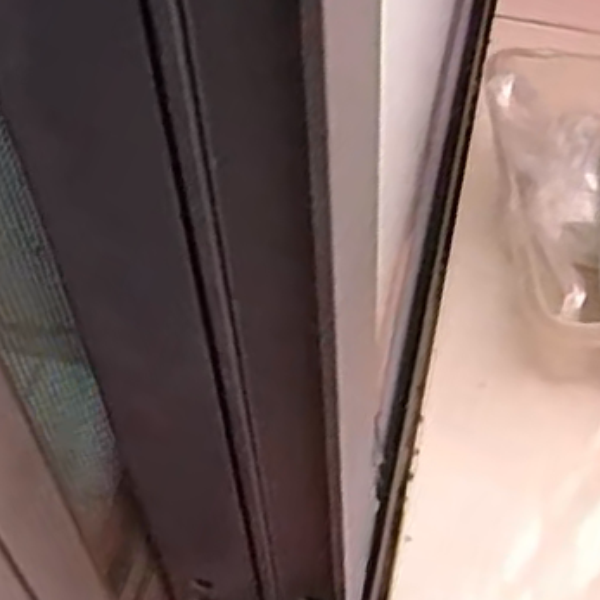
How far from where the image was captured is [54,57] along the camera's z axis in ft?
0.579

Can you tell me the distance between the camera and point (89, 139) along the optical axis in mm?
188

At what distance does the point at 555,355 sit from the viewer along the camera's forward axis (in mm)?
474

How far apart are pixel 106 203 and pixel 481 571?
99.9 cm

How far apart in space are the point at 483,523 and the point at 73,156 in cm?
99.4

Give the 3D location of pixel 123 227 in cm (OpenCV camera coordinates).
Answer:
(-3.5, -1.5, 21.0)

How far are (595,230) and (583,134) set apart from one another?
0.151ft

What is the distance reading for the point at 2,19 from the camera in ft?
0.566

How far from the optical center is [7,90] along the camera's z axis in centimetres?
18.3

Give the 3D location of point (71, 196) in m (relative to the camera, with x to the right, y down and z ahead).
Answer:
(-0.044, -0.020, 0.204)

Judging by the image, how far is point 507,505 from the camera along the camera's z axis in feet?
3.549

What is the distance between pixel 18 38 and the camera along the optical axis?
0.175 meters

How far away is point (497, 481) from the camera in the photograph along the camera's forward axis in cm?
105.9

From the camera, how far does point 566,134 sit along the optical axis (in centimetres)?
48.5

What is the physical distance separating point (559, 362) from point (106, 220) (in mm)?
310

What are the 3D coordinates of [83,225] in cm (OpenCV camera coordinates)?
(-4.4, -1.5, 21.2)
